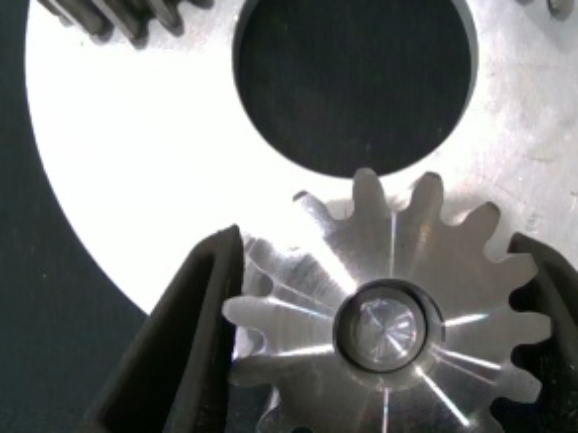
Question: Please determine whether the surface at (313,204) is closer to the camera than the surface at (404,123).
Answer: Yes.

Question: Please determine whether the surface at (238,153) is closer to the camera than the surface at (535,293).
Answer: No.

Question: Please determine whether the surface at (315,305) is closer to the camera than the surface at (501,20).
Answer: Yes.

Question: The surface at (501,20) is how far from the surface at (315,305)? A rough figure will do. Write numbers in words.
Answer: Seventy-eight millimetres.

